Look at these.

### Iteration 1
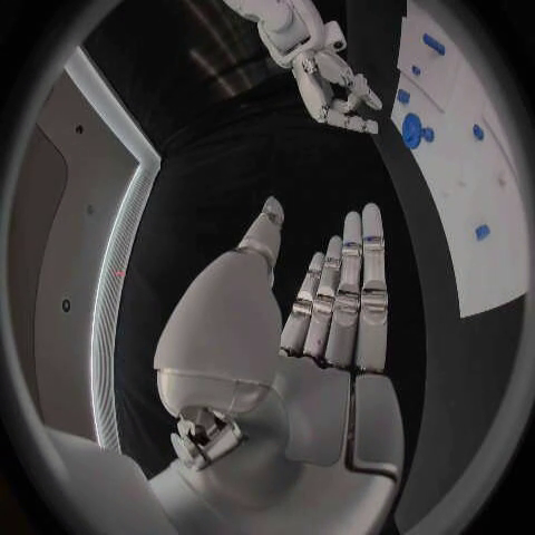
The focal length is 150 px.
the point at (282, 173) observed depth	770 mm

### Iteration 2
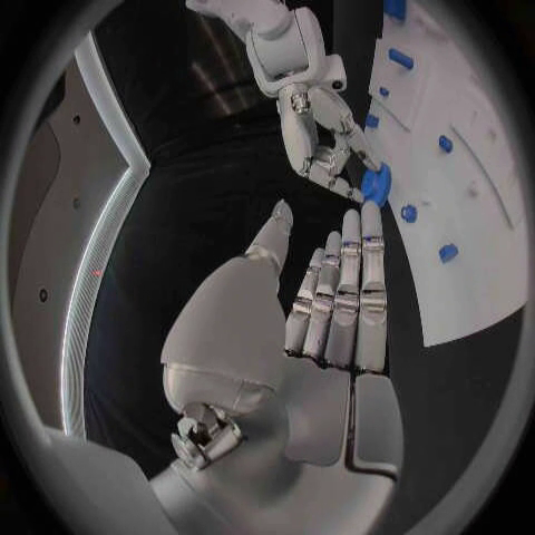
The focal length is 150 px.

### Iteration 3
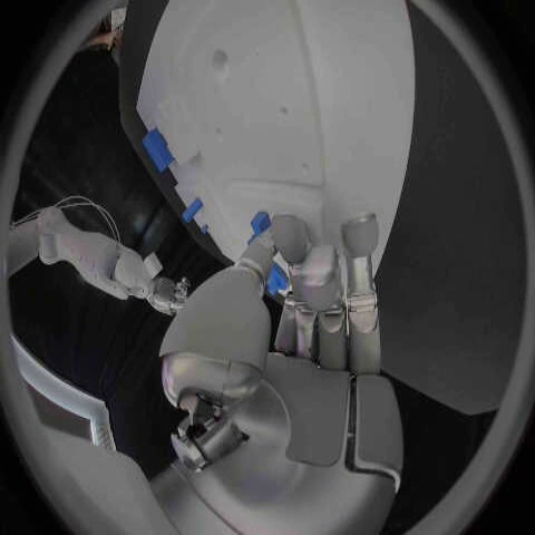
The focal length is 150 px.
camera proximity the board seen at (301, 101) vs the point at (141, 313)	the board seen at (301, 101)
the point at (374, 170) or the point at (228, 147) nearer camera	the point at (374, 170)
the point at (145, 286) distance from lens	316 mm
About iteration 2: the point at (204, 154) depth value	1074 mm
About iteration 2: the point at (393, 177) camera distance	200 mm
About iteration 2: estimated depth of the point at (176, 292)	664 mm
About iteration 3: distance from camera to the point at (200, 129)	127 mm
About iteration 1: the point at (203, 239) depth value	771 mm
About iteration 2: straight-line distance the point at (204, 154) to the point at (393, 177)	1343 mm
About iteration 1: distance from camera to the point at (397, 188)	269 mm
